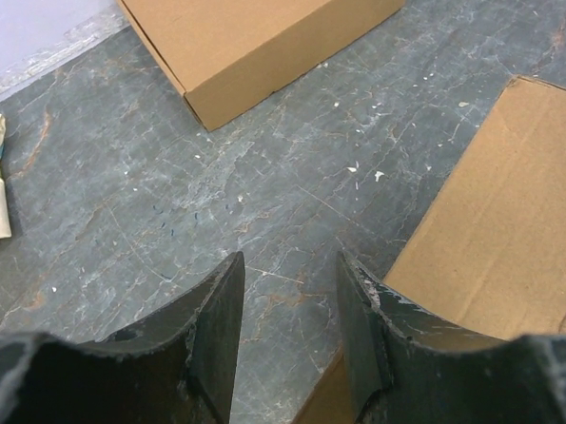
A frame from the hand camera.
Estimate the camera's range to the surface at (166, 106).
41.4 cm
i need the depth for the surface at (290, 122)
38.0 cm
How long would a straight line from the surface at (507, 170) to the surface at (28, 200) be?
44.8 cm
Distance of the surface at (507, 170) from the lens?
14.4 cm
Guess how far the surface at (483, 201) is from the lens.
14.3 cm
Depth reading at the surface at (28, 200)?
40.4 cm
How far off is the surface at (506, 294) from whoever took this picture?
13.0 cm
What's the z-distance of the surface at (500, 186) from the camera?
14.3 cm
